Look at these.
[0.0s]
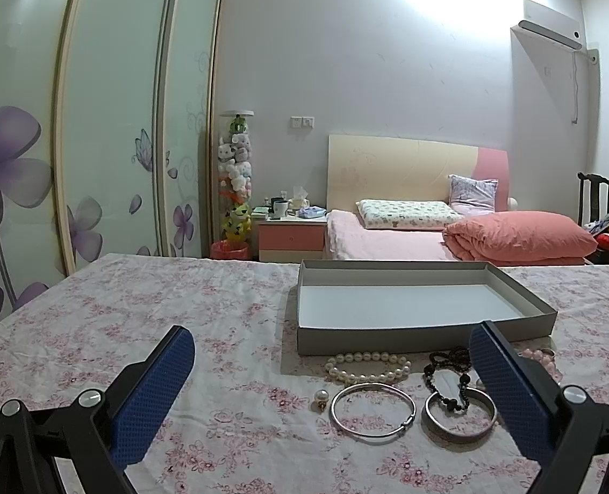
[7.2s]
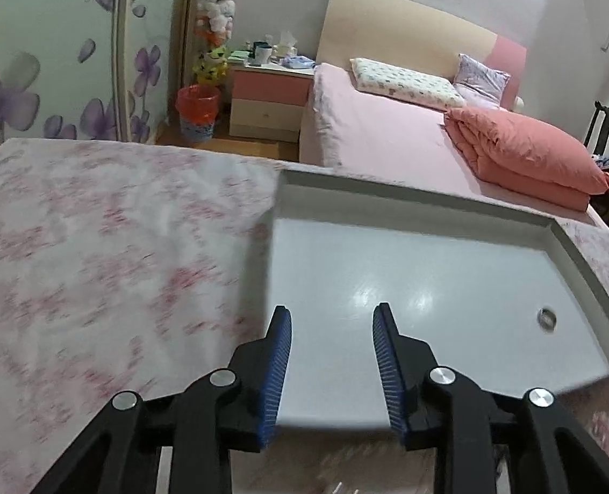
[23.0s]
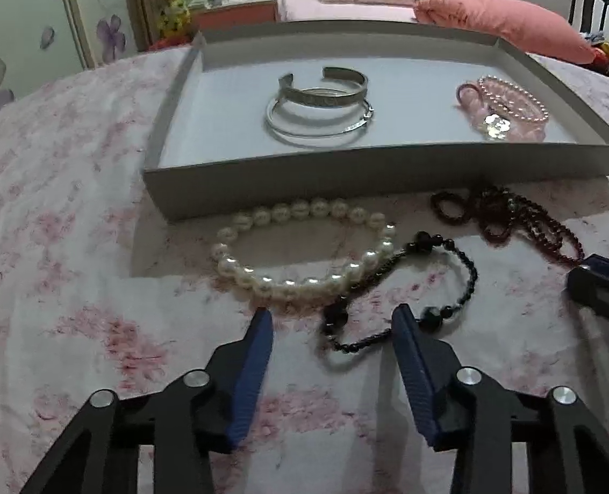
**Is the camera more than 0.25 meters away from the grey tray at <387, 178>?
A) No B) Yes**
A) No

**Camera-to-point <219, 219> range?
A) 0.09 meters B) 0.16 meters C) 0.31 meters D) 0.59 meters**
B) 0.16 meters

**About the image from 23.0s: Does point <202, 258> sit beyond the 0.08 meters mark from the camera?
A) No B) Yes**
B) Yes

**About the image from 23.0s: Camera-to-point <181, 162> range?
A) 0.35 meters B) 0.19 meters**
B) 0.19 meters

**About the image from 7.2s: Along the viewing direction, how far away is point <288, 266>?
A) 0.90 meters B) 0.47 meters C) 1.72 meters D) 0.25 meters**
D) 0.25 meters

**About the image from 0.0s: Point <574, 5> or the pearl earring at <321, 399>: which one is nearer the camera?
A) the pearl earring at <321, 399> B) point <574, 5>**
A) the pearl earring at <321, 399>

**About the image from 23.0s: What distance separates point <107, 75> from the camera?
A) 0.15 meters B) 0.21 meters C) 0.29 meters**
C) 0.29 meters

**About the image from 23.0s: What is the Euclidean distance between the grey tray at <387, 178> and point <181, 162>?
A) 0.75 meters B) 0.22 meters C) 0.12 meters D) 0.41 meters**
C) 0.12 meters

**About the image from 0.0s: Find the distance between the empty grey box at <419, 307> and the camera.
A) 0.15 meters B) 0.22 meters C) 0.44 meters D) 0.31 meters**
C) 0.44 meters

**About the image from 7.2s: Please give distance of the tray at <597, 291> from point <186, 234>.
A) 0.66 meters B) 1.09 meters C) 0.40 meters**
C) 0.40 meters

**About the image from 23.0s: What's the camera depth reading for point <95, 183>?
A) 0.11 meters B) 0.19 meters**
B) 0.19 meters

